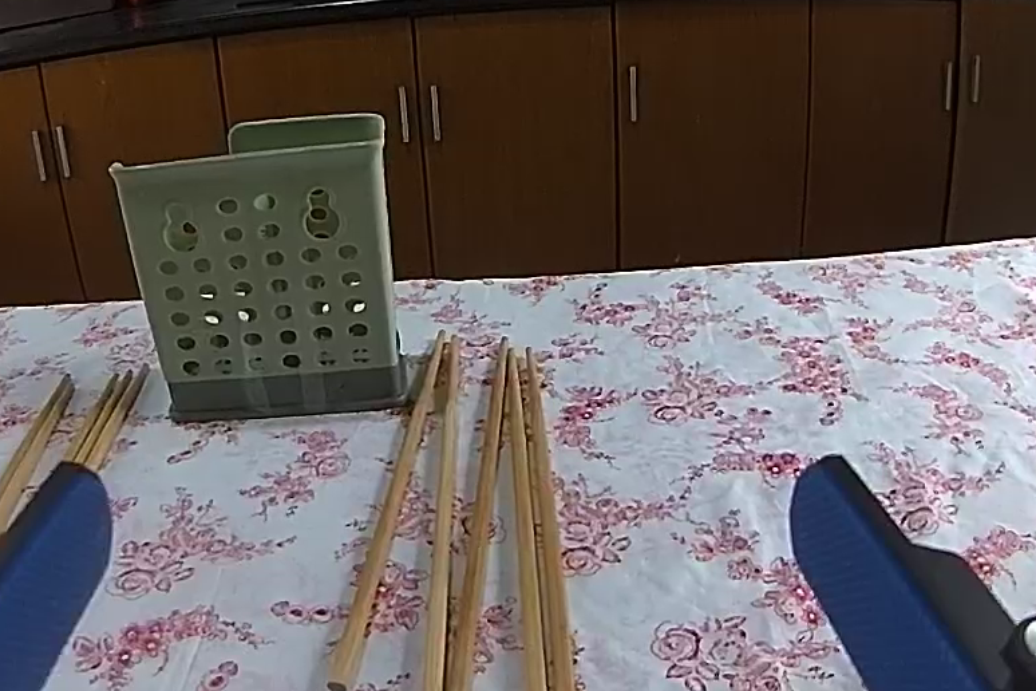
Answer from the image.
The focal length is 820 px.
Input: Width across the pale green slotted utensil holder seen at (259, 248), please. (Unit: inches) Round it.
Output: 5 inches
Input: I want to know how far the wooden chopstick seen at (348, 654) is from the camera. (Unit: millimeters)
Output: 257 millimeters
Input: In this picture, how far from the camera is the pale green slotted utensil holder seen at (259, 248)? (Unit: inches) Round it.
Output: 15 inches
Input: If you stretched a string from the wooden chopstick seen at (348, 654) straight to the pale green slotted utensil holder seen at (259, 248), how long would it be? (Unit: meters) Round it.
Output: 0.19 meters
